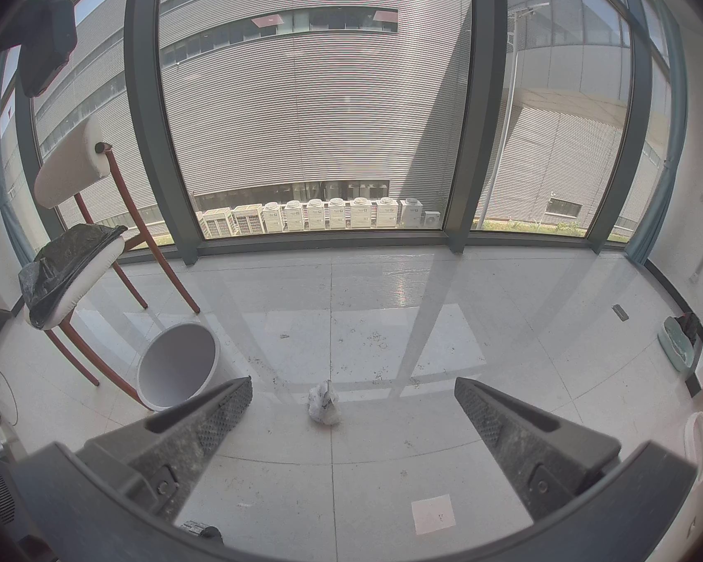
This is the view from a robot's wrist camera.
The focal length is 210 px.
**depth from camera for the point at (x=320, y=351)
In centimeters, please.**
73.2

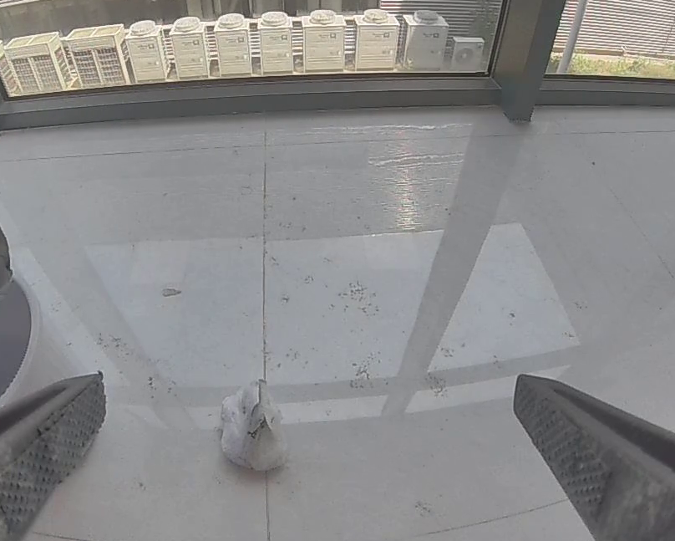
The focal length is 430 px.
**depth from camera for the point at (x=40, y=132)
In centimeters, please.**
104.6

